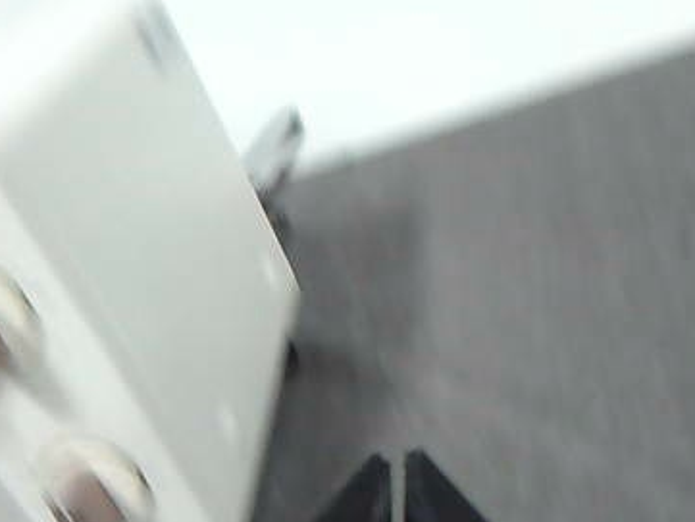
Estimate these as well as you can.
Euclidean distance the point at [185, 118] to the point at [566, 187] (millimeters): 266
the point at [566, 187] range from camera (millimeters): 562
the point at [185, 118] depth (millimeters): 412
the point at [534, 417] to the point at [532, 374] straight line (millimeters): 31
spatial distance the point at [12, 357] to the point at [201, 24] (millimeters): 494
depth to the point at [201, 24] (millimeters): 730
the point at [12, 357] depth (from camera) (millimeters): 292
